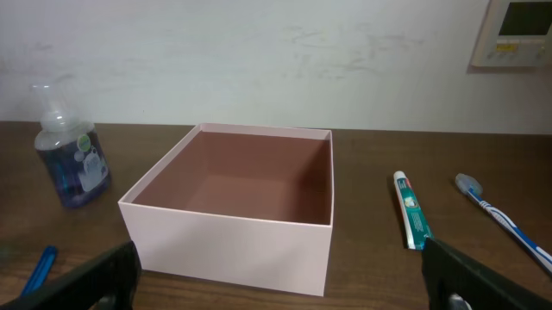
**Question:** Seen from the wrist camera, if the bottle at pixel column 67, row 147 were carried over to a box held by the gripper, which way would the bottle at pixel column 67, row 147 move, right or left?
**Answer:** right

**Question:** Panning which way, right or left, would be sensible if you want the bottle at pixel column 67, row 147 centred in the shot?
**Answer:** left

